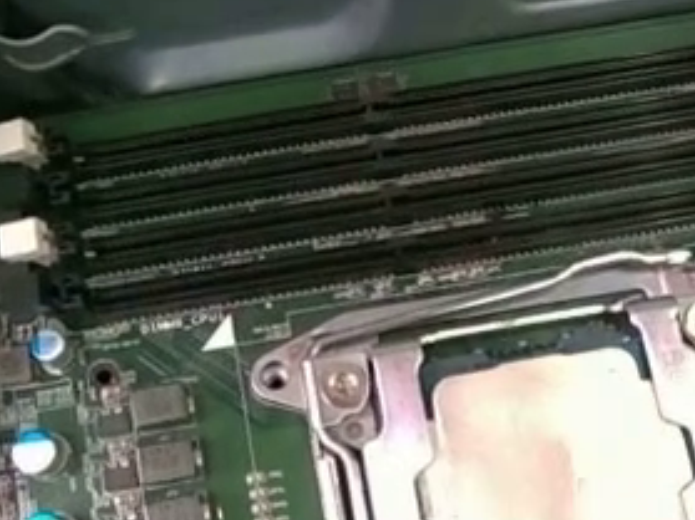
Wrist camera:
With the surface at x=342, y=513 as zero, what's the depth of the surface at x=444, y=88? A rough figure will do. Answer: With the surface at x=342, y=513 set to zero depth, the surface at x=444, y=88 sits at 3cm.
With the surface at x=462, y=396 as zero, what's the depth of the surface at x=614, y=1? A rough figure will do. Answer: With the surface at x=462, y=396 set to zero depth, the surface at x=614, y=1 sits at 3cm.
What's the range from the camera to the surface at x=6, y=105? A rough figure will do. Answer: The z-distance from the camera to the surface at x=6, y=105 is 20cm.
